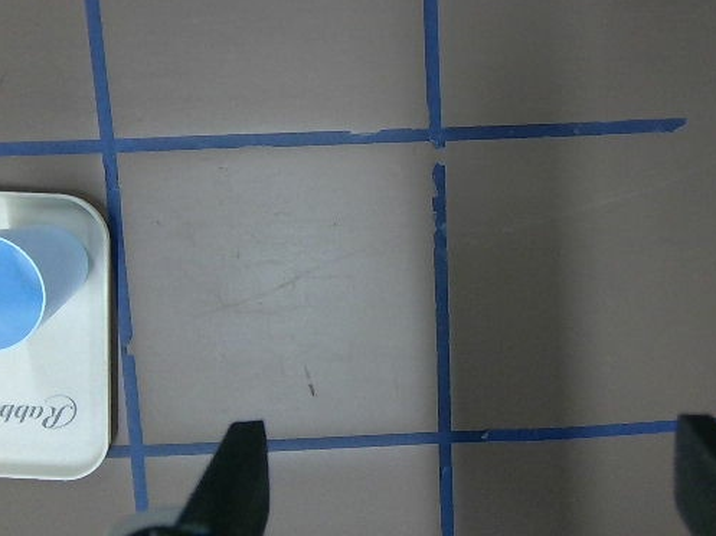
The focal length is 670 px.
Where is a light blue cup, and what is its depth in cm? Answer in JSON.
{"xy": [13, 275], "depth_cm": 48.7}
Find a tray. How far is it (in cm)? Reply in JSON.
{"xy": [35, 421], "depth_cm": 51.6}
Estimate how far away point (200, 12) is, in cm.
47.8
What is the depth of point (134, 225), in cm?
49.9
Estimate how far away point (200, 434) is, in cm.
52.4
